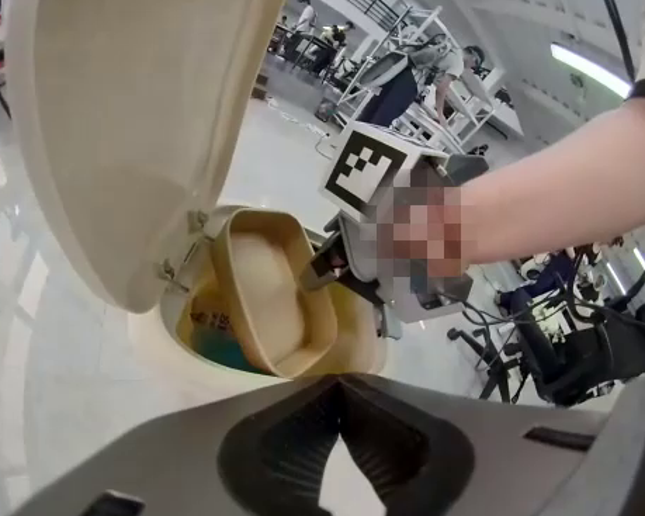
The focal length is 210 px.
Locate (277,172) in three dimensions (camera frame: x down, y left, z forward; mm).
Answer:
(-457, 239, 1076)

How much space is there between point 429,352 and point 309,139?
1.75 metres

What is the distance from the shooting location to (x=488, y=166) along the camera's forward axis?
1.35 m

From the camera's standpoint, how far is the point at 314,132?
6.071 feet

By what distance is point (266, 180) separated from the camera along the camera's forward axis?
0.98 m

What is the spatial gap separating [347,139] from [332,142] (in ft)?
6.61

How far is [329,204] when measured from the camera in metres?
1.13

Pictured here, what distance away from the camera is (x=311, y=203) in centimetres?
105.0

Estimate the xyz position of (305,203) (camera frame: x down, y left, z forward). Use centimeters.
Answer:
(-27.1, 8.3, 102.6)

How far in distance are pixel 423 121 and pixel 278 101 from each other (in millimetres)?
1538

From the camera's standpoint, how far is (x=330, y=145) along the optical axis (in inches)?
71.91

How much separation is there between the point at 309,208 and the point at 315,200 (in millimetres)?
101

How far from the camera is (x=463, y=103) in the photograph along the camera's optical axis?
2.31 meters

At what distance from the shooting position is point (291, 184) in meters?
1.07

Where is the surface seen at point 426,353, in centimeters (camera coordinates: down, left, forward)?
(42.4, -46.4, 82.9)

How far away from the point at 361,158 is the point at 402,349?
2.692ft

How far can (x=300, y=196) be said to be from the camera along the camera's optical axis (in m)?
1.04
